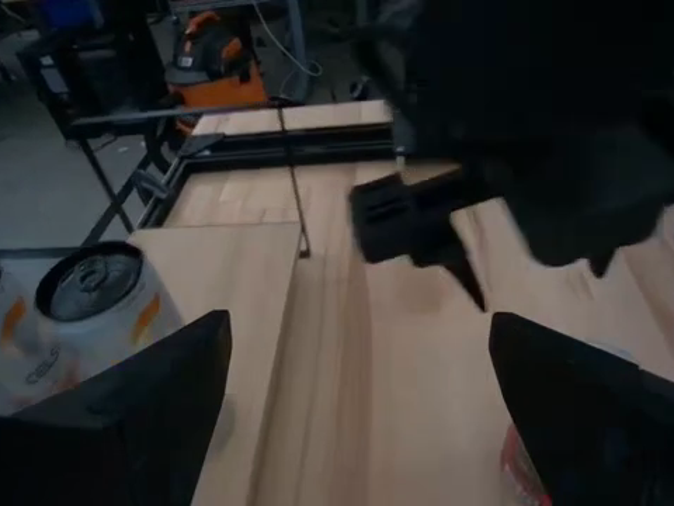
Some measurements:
Distance from camera: which is greater, point (132,482) or point (3,368)? Point (3,368) is more distant.
Distance from camera: which is greater, point (108,357) or point (472,54)? Point (108,357) is more distant.
Distance from camera: which is greater, point (558,338) or point (291,279)? Point (291,279) is more distant.
Looking at this photo, what's the depth of point (646,151)? It's roughly 14.8cm from the lens.
What's the spatial distance between point (108,357) and point (472,54)? 20.2cm or so.
how far away is point (132,482) from point (646,151) Roughly 16.8cm.
